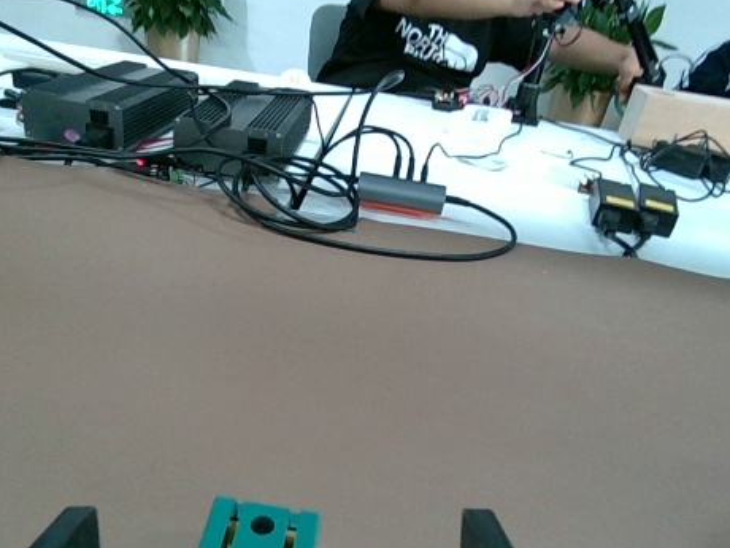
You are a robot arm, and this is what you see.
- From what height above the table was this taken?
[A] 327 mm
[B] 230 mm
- B
